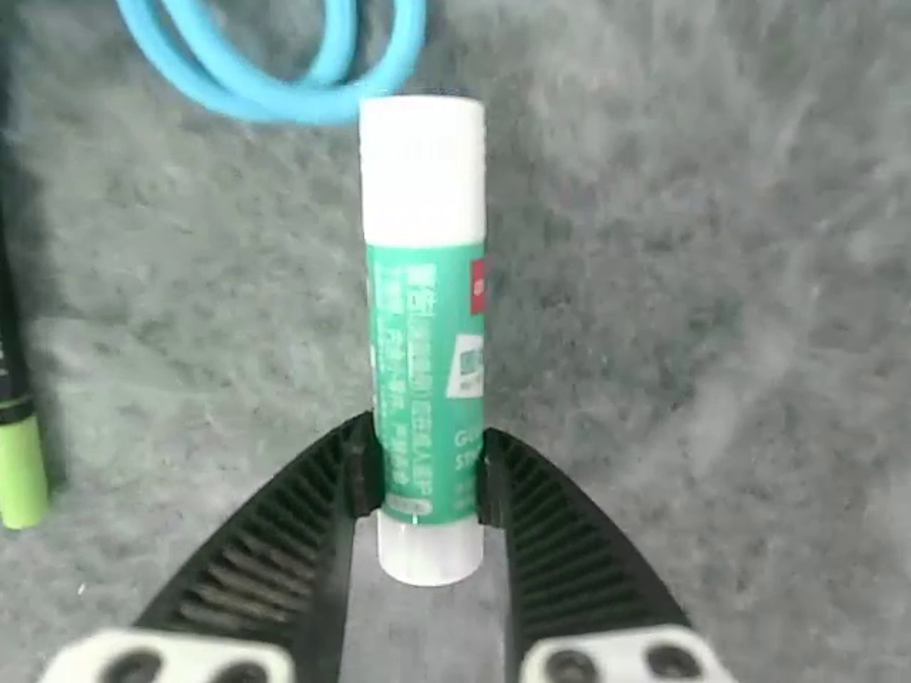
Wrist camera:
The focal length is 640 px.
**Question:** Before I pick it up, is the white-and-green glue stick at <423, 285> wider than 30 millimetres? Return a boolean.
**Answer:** false

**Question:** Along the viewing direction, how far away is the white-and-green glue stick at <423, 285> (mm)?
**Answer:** around 105 millimetres

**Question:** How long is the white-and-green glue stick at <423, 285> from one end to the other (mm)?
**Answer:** around 89 millimetres

